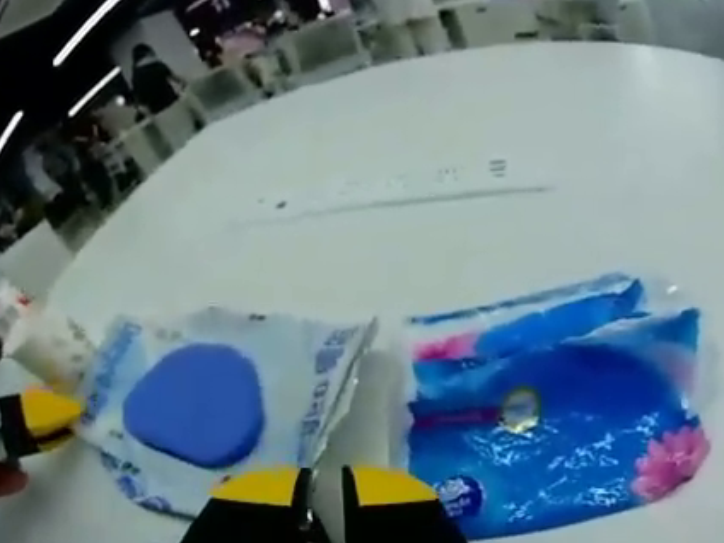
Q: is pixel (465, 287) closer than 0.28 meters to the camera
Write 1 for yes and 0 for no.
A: 1
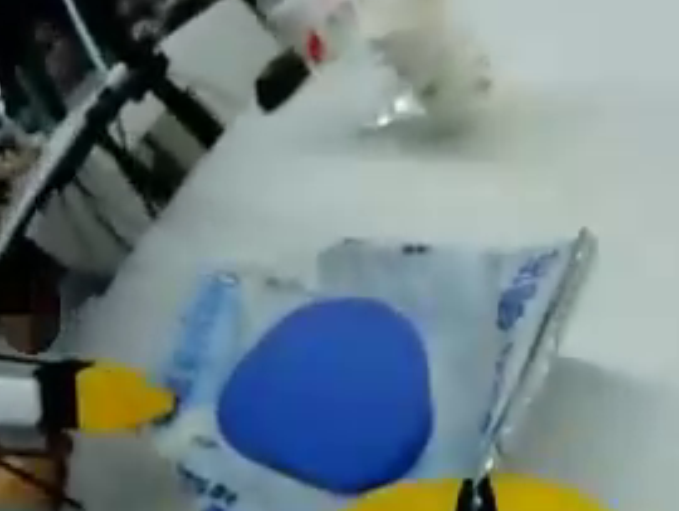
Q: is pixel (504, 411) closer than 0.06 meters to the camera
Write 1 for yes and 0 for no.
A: 0
